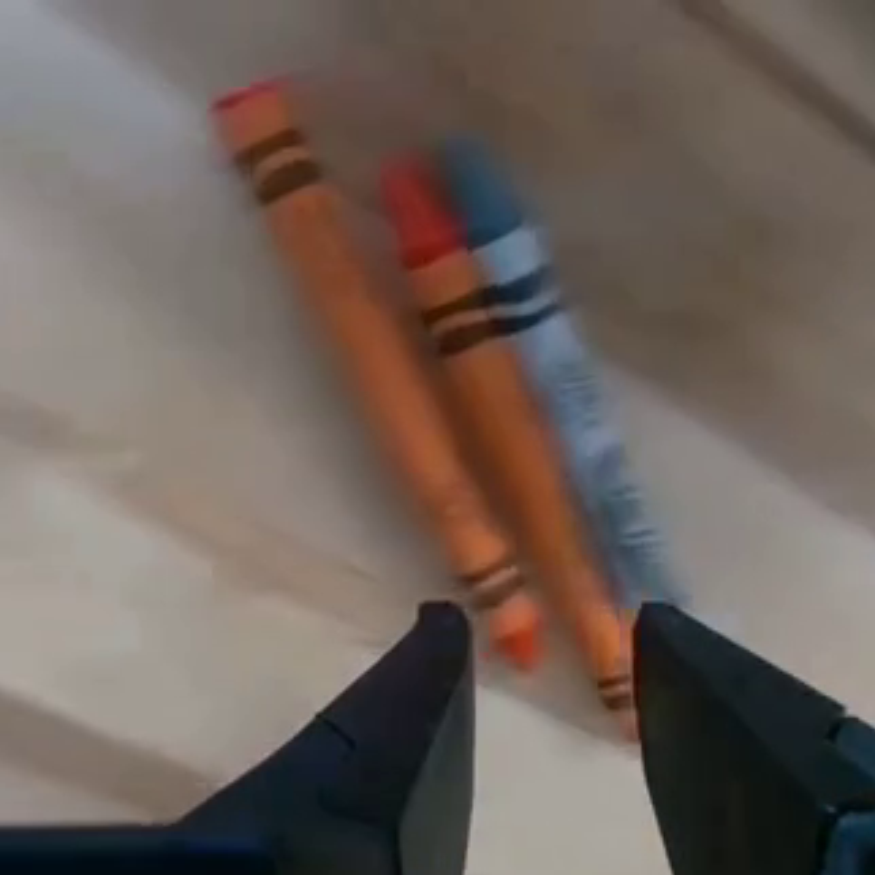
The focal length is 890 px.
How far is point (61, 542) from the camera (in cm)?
12.4
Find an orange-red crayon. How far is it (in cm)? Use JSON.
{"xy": [254, 118], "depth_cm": 10.4}
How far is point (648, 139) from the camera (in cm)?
11.1
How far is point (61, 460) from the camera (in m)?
0.119
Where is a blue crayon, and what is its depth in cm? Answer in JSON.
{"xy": [525, 300], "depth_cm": 11.1}
